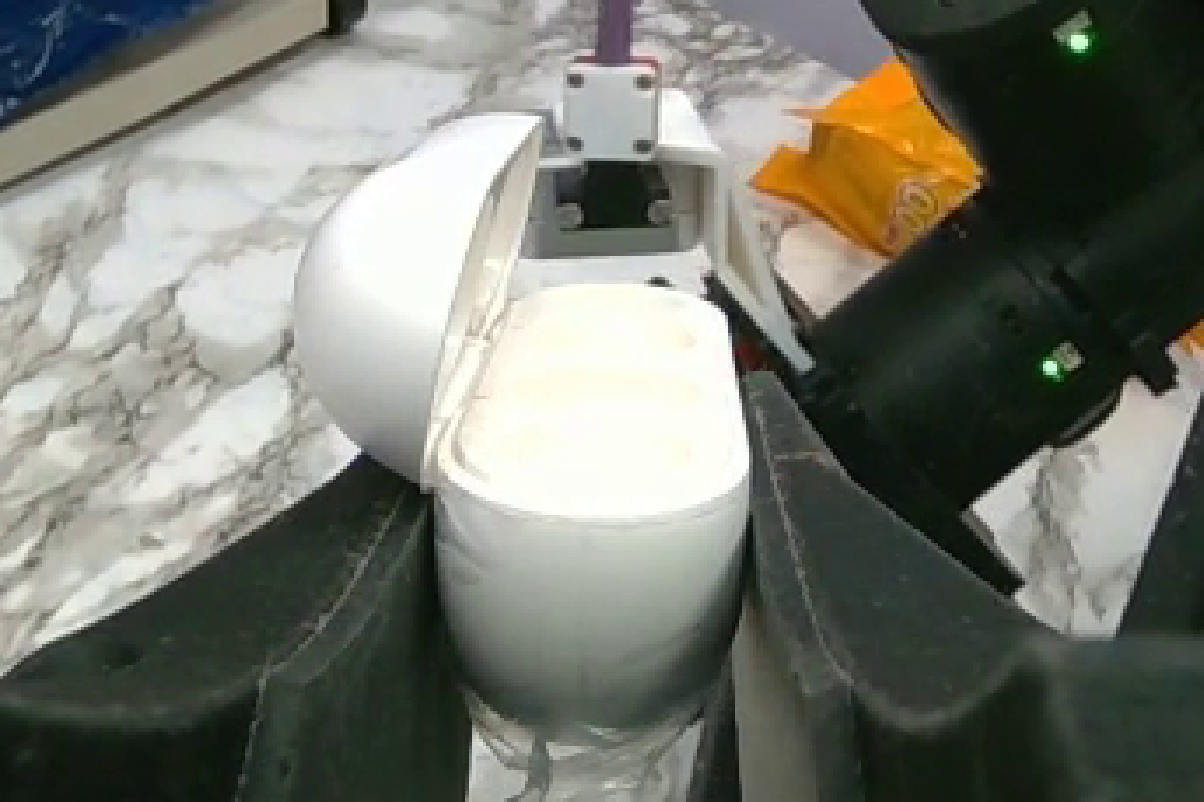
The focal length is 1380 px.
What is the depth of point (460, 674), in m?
0.104
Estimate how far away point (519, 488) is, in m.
0.095
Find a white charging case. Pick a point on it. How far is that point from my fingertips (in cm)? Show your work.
Where the fingertips would meet: at (608, 406), depth ≈ 14.9 cm
White charging case: at (568, 418), depth ≈ 10.5 cm
Forward = object depth - fingertip depth = 10.5 - 14.9 = -4.4 cm
Right of the fingertips ≈ -0.1 cm
Down from the fingertips ≈ -0.5 cm
Total distance = √(forward² + right² + down²) = √((-4.4)² + (-0.1)² + (-0.5)²) = 4.4 cm
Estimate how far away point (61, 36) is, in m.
0.516
